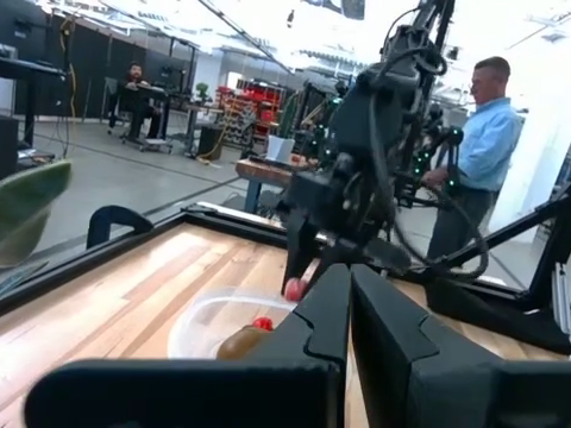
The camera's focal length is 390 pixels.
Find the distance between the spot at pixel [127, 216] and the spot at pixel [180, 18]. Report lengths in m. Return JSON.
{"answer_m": 5.1}
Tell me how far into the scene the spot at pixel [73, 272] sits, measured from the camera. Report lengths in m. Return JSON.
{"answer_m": 0.5}
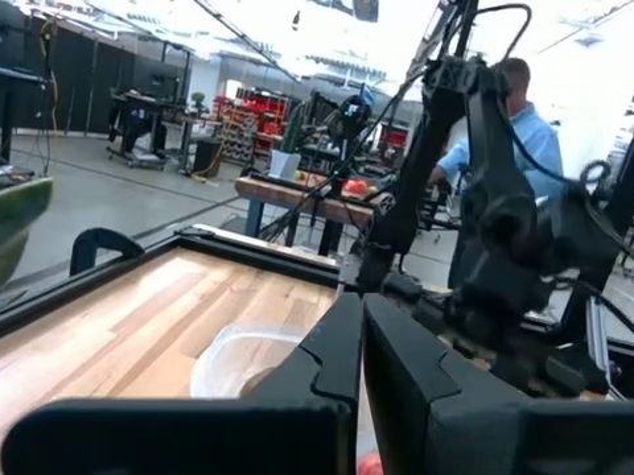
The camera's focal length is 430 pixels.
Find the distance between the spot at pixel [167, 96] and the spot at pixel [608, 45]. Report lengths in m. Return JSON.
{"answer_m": 4.6}
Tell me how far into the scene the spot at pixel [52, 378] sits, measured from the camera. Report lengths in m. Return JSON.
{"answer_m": 0.4}
